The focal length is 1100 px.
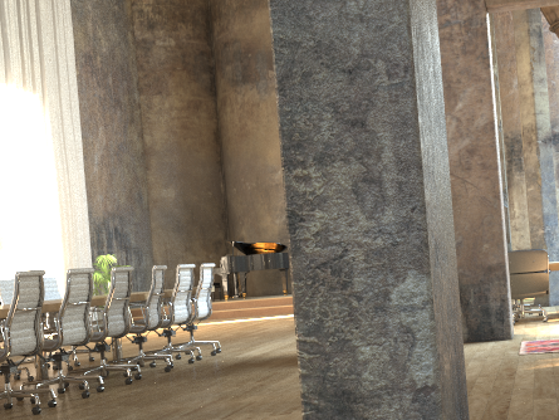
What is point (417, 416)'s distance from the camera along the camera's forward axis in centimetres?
340

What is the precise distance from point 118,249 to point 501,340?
14407 mm

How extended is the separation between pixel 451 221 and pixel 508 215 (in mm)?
13653

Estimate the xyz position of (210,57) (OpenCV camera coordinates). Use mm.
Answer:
(-1673, -3717, 27544)

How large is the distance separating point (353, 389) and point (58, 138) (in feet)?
60.7

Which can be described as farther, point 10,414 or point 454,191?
point 454,191

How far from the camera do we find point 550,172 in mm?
16840

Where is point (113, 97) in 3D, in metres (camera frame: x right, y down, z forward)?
(-3.62, -2.44, 24.74)

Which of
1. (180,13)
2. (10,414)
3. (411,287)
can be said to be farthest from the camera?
(180,13)

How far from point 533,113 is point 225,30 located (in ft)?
37.1

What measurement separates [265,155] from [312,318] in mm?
22135

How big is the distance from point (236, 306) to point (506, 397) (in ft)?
55.2

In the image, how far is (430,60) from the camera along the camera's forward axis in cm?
404

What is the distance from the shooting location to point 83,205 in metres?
22.1

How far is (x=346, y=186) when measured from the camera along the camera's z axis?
348cm

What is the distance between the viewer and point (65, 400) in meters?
8.66

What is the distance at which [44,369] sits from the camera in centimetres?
1025

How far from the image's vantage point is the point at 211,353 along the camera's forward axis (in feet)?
39.9

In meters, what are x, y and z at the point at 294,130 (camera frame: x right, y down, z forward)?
(0.05, -0.25, 3.52)

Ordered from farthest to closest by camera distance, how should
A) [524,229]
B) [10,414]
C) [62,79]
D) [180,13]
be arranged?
[180,13], [524,229], [62,79], [10,414]

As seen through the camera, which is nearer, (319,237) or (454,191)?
(319,237)

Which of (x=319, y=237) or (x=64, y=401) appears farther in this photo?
(x=64, y=401)

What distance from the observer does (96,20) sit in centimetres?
2421
